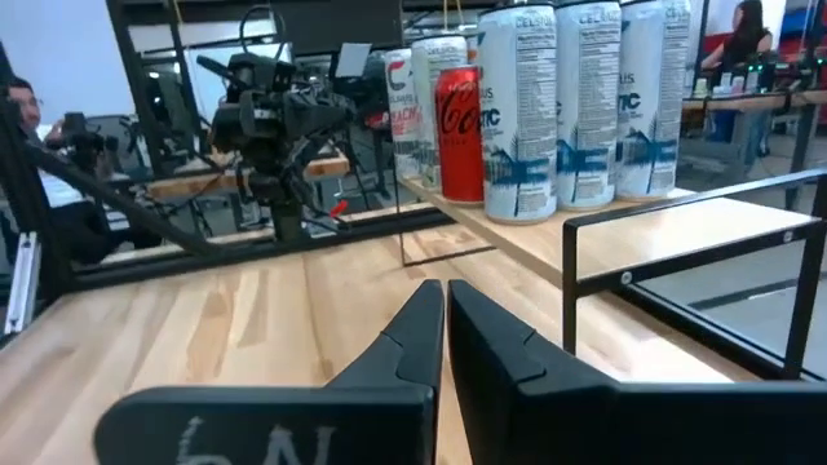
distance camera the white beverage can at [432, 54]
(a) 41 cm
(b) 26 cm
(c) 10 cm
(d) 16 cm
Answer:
(a)
